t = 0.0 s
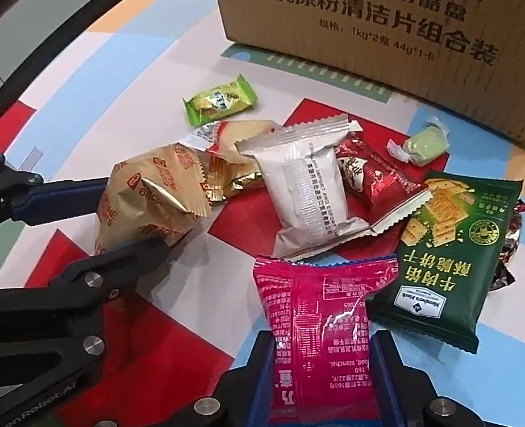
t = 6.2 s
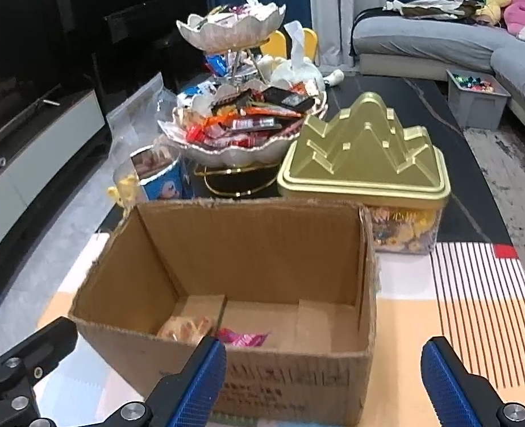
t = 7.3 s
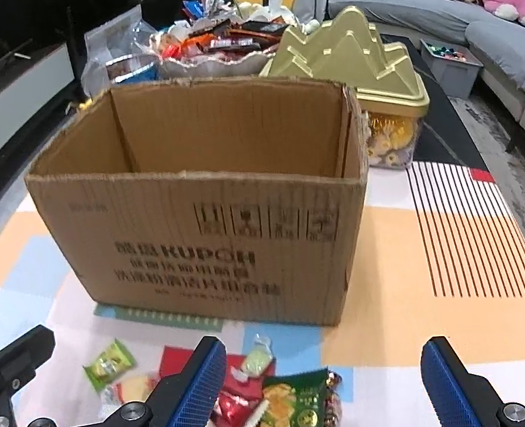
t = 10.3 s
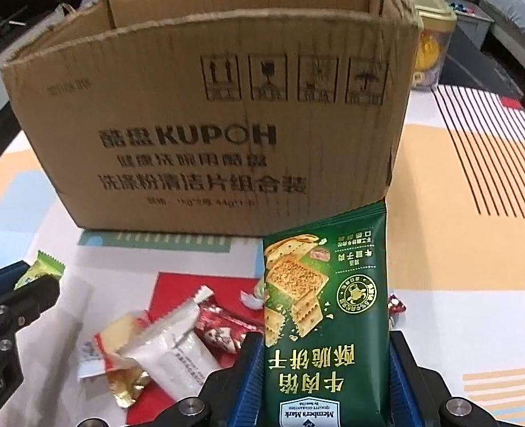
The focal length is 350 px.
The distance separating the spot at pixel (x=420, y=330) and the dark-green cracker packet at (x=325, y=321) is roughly 11.4cm.
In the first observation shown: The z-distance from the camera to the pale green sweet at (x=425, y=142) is 17.0cm.
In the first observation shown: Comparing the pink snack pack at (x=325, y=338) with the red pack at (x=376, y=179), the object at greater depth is the red pack.
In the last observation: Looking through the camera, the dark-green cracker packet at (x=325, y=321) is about 10.6cm away.
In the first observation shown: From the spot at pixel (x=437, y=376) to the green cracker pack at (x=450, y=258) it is 5.3cm.
